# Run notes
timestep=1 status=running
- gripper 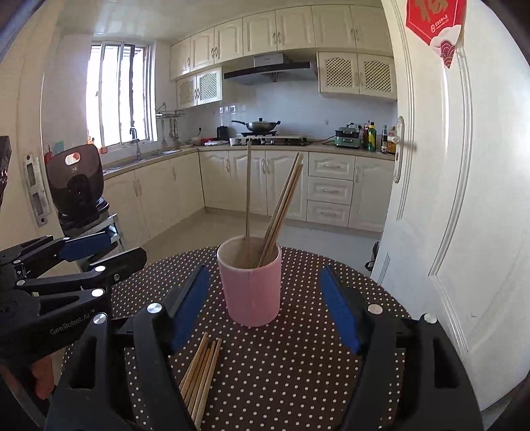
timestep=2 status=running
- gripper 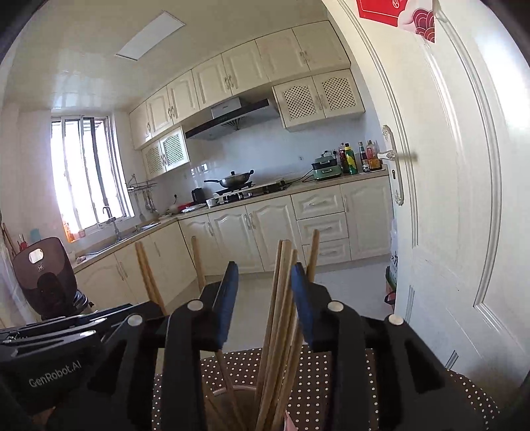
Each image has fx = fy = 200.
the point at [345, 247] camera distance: 157cm
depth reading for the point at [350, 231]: 152cm
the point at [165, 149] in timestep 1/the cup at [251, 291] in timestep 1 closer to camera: the cup at [251, 291] in timestep 1
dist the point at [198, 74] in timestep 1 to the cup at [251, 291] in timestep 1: 262cm
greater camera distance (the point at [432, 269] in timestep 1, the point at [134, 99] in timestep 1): the point at [134, 99] in timestep 1
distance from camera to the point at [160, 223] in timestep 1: 175cm
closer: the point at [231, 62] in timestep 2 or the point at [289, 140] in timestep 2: the point at [231, 62] in timestep 2
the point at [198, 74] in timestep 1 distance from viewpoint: 196cm
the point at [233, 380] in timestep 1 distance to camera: 18cm
